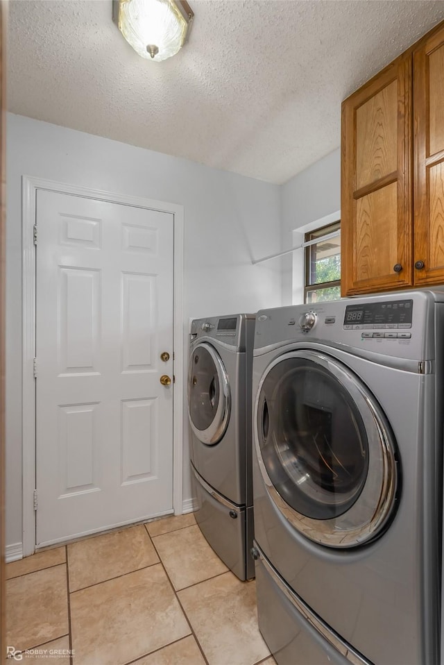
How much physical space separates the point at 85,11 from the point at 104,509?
241 centimetres

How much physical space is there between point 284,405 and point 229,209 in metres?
1.76

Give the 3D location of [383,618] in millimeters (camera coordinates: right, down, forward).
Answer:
(402, 708, 793)

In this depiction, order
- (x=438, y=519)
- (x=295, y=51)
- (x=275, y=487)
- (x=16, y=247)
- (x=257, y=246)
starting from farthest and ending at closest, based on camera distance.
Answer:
(x=257, y=246), (x=16, y=247), (x=295, y=51), (x=275, y=487), (x=438, y=519)

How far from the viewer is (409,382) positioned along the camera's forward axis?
735 mm

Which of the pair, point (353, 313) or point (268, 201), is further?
point (268, 201)

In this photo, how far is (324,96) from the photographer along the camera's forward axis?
163 cm

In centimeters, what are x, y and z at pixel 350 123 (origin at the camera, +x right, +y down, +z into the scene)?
(63, -103, 157)

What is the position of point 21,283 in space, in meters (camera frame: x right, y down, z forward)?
(-1.10, -0.27, 1.76)

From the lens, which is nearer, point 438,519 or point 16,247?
point 438,519

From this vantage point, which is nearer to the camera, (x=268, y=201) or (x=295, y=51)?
(x=295, y=51)

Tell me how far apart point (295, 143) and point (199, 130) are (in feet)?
2.02

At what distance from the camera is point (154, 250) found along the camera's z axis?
6.94 ft

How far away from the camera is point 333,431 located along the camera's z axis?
920mm

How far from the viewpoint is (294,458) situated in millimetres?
1077

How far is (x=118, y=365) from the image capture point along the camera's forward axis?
2014 millimetres

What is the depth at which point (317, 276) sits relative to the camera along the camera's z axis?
251 centimetres

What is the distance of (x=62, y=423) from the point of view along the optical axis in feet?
6.12

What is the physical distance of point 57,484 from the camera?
184 cm

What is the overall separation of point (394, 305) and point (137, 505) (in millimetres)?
1972

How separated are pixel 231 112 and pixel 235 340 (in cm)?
125

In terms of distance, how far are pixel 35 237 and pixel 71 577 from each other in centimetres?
179

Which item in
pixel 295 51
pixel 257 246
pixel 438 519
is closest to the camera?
pixel 438 519
